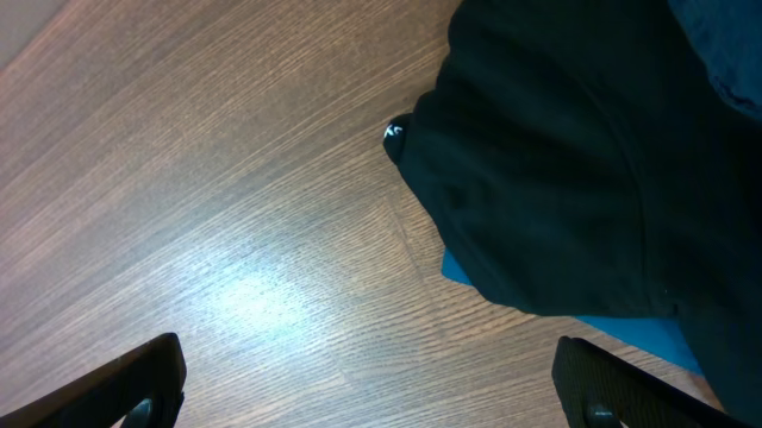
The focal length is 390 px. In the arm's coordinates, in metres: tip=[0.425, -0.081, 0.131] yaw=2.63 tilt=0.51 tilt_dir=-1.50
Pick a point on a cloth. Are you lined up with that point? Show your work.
Cloth: at (651, 334)
Going straight down, the gripper lands at: (446, 272)
Offset right in the picture ≈ 0.103 m
Offset up in the picture ≈ -0.026 m
Picture right, in the arm's axes = (cos(yaw), sin(yaw)) = (cos(2.63), sin(2.63)) = (-0.872, 0.490)
Picture up, in the arm's axes = (-sin(yaw), cos(yaw)) = (-0.490, -0.872)
Move = offset right × picture right + offset up × picture up = 0.103 × (-0.872, 0.490) + (-0.026) × (-0.490, -0.872) = (-0.077, 0.073) m
Goal = tip + move = (0.425, -0.081) + (-0.077, 0.073) = (0.348, -0.008) m
Distance to move = √((-0.077)² + 0.073²) = 0.106 m
Lined up (within 0.02 m)? 0.106 ≥ 0.02, so no
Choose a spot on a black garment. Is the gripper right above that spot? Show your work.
Black garment: at (569, 155)
Going straight down, the gripper lands at: (446, 272)
Offset right in the picture ≈ 0.061 m
Offset up in the picture ≈ 0.064 m
Picture right, in the arm's axes = (cos(yaw), sin(yaw)) = (cos(2.63), sin(2.63)) = (-0.872, 0.490)
Picture up, in the arm's axes = (-sin(yaw), cos(yaw)) = (-0.490, -0.872)
Move = offset right × picture right + offset up × picture up = 0.061 × (-0.872, 0.490) + 0.064 × (-0.490, -0.872) = (-0.085, -0.026) m
Goal = tip + move = (0.425, -0.081) + (-0.085, -0.026) = (0.340, -0.107) m
Distance to move = √((-0.085)² + (-0.026)²) = 0.089 m
Lined up (within 0.02 m)? 0.089 ≥ 0.02, so no
